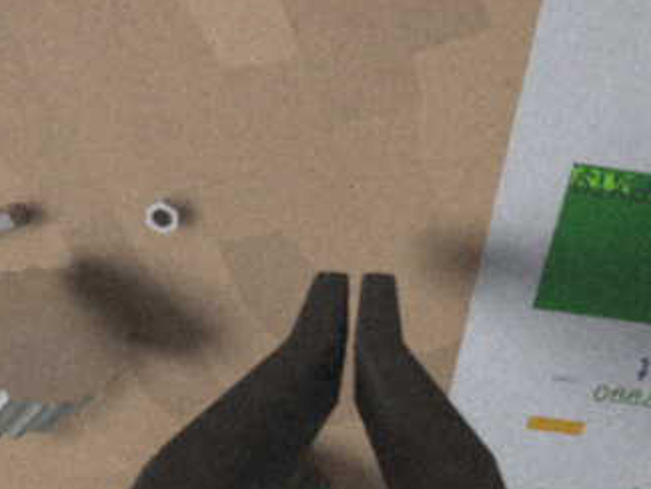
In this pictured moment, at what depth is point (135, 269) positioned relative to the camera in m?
0.18

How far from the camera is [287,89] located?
5.70 inches

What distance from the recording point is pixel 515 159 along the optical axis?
0.472ft

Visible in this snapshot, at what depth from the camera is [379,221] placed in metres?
0.16

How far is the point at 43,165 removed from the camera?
0.17m

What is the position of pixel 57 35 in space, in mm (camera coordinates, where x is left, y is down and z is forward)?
(76, -61, 148)

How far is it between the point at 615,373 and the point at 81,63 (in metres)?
0.21

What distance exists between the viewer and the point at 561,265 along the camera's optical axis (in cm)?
15.9

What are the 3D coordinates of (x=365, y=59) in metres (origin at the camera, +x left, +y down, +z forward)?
(-0.012, -0.054, 0.137)

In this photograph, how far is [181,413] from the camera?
0.21 m

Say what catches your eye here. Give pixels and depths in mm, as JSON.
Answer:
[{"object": "bolt", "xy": [15, 369], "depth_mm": 155}, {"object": "nut", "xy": [159, 219], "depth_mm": 171}]

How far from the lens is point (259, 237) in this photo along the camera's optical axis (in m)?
0.17
